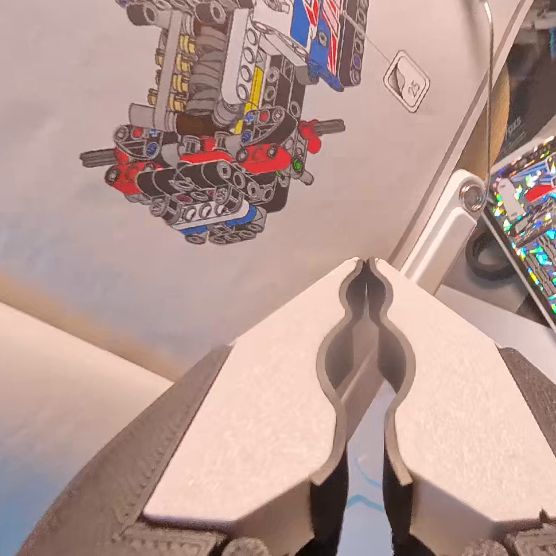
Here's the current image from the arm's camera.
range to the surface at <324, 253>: 14.2 centimetres
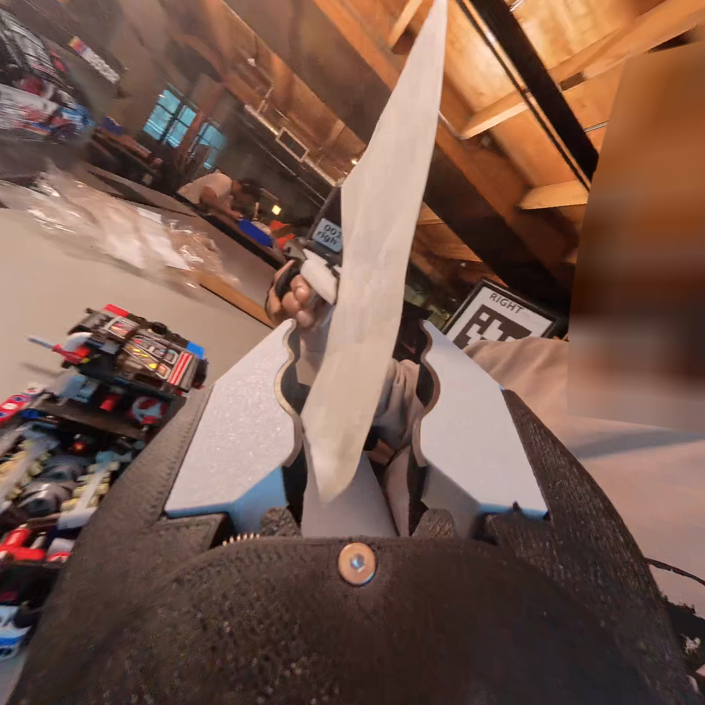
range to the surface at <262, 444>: 7.5 centimetres
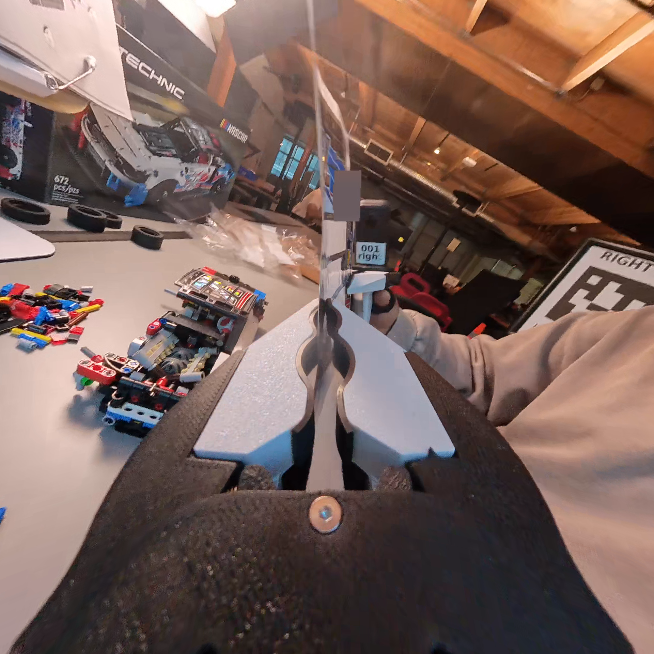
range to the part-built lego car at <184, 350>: 23.0 centimetres
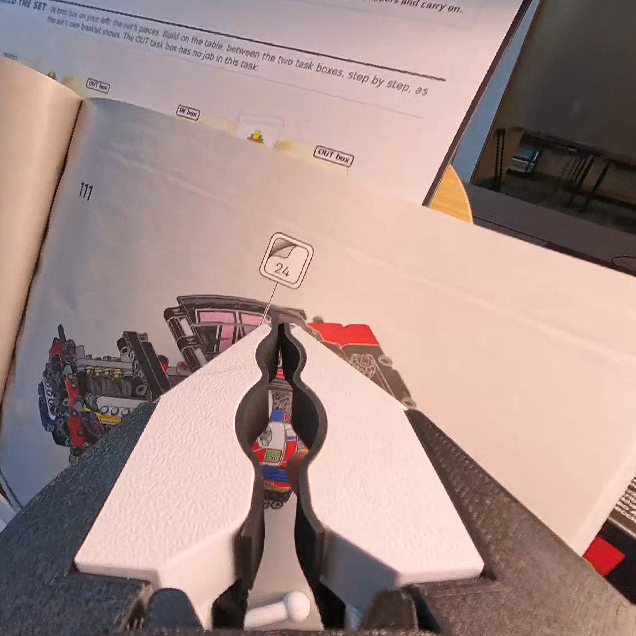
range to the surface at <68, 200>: 19.1 centimetres
